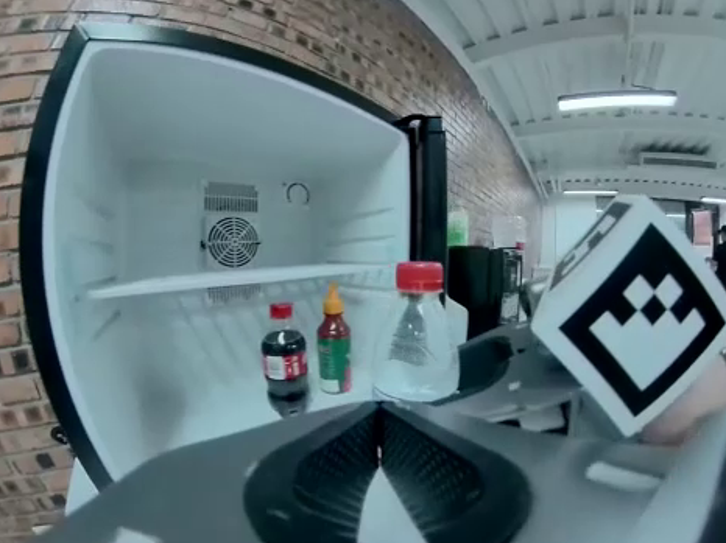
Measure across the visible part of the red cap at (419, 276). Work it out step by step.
Physical span ~ 3.0 cm
Edges: (396, 276), (443, 276)
Apparent span = 443 - 396 = 47 px
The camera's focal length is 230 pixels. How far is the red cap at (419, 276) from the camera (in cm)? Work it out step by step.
Depth = focal length * physical span / apparent span = 230 * 3.0 / 47 = 14.7 cm
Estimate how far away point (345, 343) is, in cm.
35.9
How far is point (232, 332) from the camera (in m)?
0.366
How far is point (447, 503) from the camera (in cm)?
6.3
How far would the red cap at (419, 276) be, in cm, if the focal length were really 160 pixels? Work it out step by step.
Depth = focal length * physical span / apparent span = 160 * 3.0 / 47 = 10.2 cm
